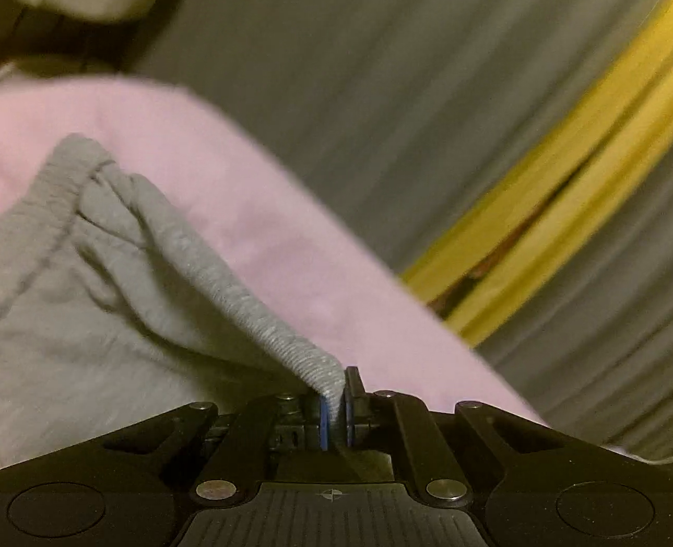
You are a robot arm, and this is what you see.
the surface at [420, 76] z-depth - 99.5 centimetres
further back: the surface at [18, 372] or the pink sheet at [276, 209] - The pink sheet at [276, 209]
camera-to-surface at [174, 0] distance - 117.3 centimetres
